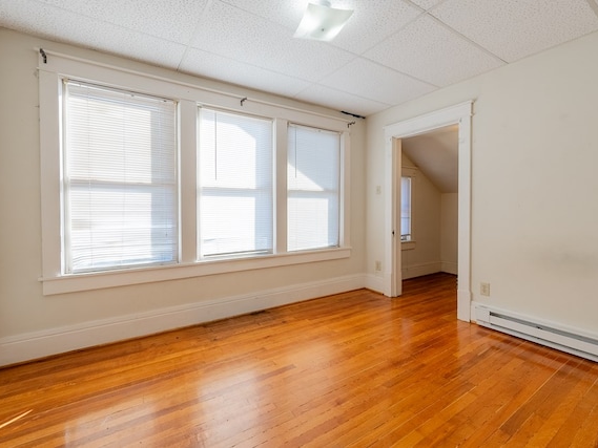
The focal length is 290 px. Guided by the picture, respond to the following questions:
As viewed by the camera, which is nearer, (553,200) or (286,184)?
(553,200)

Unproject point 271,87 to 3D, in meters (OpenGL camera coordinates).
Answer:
(-0.30, 1.51, -3.19)

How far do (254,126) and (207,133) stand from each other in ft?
1.85

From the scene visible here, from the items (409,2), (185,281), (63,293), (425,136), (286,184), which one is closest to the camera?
(409,2)

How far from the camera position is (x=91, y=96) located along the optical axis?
8.05 feet

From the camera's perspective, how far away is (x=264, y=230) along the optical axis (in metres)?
3.43

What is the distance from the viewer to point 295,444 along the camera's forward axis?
1432 mm

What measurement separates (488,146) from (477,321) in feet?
5.72

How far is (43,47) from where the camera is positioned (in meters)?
2.25

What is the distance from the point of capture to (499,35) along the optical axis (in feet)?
7.25

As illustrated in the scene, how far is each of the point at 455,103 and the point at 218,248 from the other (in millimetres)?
2967

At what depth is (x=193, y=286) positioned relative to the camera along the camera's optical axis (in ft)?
9.66

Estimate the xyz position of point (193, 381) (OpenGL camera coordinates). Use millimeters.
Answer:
(-723, -1084, -1983)

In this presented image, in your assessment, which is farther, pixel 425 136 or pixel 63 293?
pixel 425 136

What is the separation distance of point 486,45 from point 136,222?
133 inches

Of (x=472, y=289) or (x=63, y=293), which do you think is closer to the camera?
(x=63, y=293)

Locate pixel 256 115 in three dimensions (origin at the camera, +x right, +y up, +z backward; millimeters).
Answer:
(-478, 1226, -3273)

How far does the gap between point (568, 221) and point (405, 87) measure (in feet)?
6.47

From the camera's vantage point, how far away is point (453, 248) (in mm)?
5315

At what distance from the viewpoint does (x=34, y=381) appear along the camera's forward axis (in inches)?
77.9

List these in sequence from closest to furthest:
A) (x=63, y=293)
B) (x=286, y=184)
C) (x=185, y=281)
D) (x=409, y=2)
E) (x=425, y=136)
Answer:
(x=409, y=2) < (x=63, y=293) < (x=185, y=281) < (x=286, y=184) < (x=425, y=136)

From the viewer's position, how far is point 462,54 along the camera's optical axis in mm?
2478

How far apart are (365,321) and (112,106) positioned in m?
3.16
